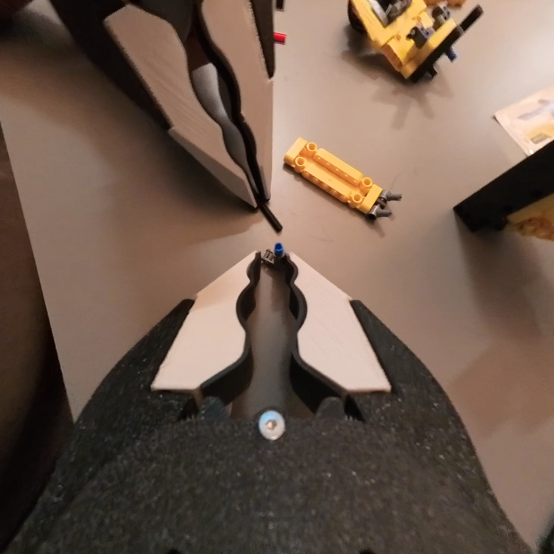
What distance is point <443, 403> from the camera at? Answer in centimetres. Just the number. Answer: 6.0
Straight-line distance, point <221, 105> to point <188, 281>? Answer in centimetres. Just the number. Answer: 14.2
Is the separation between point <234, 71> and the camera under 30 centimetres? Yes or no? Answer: yes
